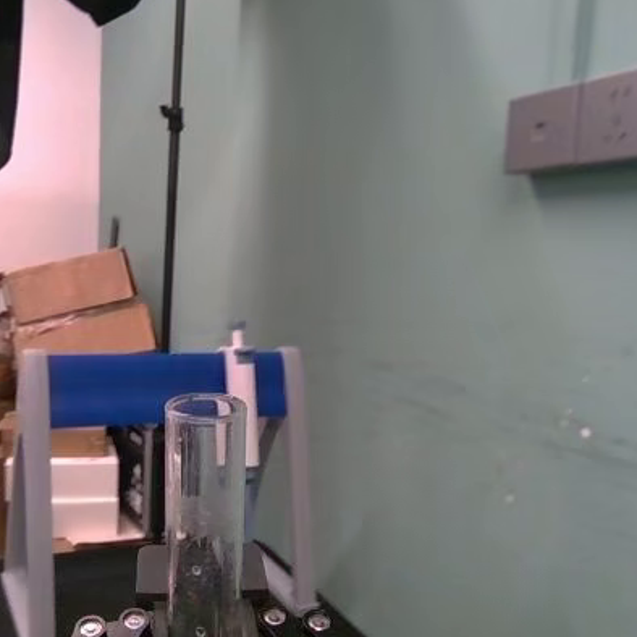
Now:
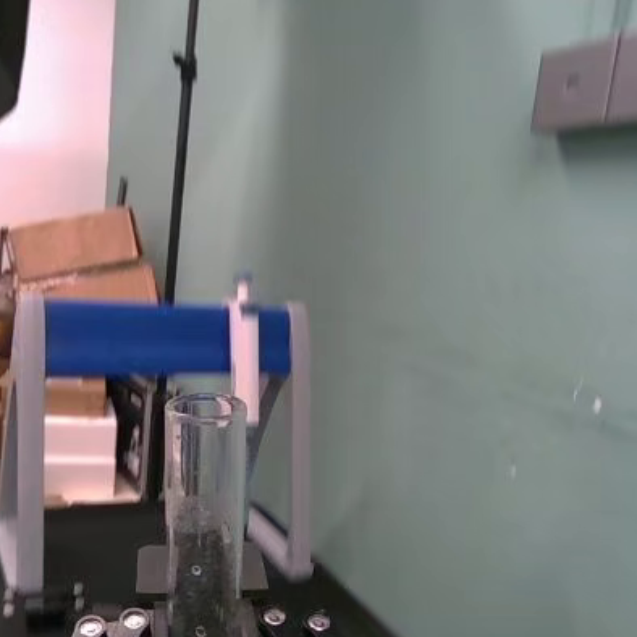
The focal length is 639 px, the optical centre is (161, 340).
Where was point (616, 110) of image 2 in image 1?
[584, 154]
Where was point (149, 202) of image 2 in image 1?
[141, 241]
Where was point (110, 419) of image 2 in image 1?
[111, 457]
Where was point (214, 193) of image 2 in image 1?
[204, 232]
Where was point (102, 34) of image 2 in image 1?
[89, 80]
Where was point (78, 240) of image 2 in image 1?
[73, 282]
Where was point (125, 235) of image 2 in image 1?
[119, 275]
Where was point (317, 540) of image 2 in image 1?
[321, 577]
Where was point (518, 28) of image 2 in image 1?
[486, 75]
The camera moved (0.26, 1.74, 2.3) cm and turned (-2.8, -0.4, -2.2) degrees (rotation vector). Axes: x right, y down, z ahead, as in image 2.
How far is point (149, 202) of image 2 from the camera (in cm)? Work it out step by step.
Match in image 1: (141, 241)
Lens distortion: small
Without the rotation = (141, 241) rotated by (2.8, 0.4, 2.2) degrees = (150, 208)
Shift in y = 208 - 202 = 6 px, too small to triangulate
Depth ≈ 216.1 cm
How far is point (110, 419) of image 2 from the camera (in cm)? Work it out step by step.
Match in image 1: (111, 457)
Lens distortion: small
Without the rotation = (111, 457) rotated by (2.8, 0.4, 2.2) degrees = (112, 423)
Shift in y = 423 - 419 = 4 px, too small to triangulate
Depth ≈ 179.3 cm
